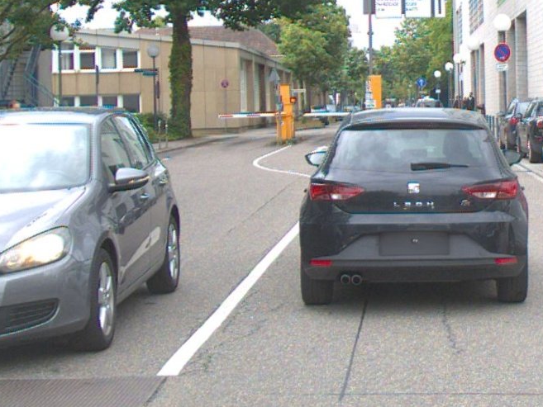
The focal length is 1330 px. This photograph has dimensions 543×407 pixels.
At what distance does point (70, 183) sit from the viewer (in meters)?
8.75

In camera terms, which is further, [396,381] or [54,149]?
[54,149]

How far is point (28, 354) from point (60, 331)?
0.24m

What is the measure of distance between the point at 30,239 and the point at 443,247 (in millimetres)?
2745

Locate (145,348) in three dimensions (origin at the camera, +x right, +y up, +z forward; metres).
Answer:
(-0.74, -0.82, 8.27)

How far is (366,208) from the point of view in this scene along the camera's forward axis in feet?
30.3

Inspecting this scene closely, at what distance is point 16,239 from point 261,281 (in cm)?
365

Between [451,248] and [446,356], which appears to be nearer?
[446,356]

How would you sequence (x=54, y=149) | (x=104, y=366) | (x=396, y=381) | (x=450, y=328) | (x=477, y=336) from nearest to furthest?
(x=396, y=381)
(x=104, y=366)
(x=477, y=336)
(x=450, y=328)
(x=54, y=149)

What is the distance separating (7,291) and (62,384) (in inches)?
29.3

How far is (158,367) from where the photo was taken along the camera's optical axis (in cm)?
781

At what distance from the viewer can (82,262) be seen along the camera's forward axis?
8.21 meters

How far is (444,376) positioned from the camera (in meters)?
7.26

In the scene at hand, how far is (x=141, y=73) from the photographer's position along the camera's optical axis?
71.8 m

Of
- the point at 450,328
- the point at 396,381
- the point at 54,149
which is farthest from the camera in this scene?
the point at 54,149

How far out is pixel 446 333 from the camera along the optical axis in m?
8.64

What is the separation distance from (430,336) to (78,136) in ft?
9.98

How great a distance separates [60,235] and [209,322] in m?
1.43

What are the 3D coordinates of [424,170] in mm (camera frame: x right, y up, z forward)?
(1051, 212, 9241)

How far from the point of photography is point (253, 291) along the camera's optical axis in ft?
35.3

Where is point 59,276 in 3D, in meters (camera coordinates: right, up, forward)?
(-1.21, -0.39, 8.09)

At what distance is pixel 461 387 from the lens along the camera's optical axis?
7.00 m

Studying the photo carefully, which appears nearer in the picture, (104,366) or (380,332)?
(104,366)
